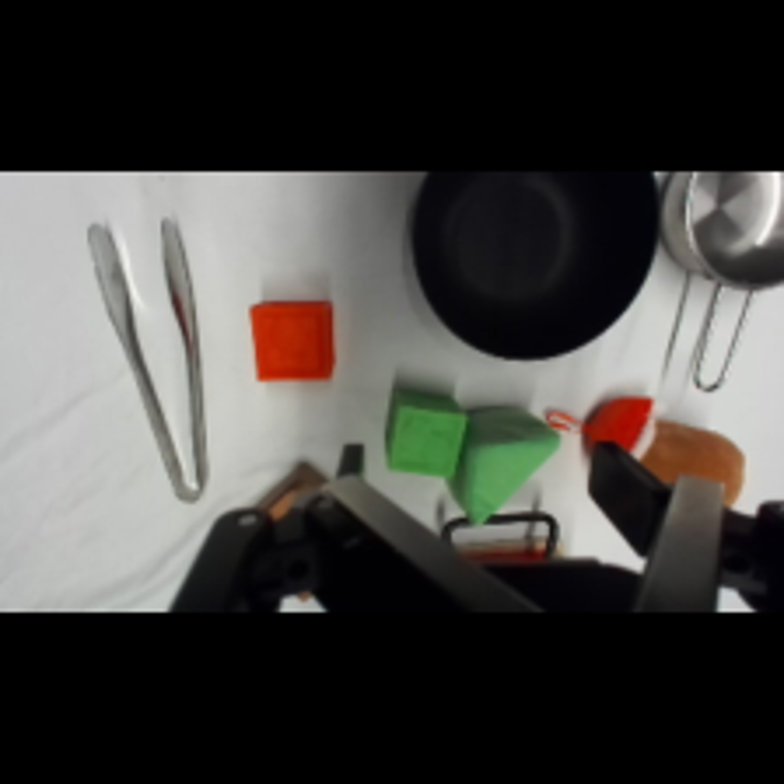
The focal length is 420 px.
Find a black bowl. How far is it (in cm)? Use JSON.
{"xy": [533, 260], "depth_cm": 36.0}
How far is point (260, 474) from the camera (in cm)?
39.5
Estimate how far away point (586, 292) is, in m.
0.350
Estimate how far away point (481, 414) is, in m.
0.379
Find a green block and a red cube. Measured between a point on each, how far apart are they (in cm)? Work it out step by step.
Green block: pixel (470, 446), depth ≈ 33.8 cm
Red cube: pixel (292, 341), depth ≈ 31.6 cm
Difference in the image plane ≈ 15.9 cm
Depth difference = 33.8 - 31.6 = 2.2 cm
Total distance = √(difference in the image plane² + depth difference²) = √(15.9² + 2.2²) = 16.1 cm
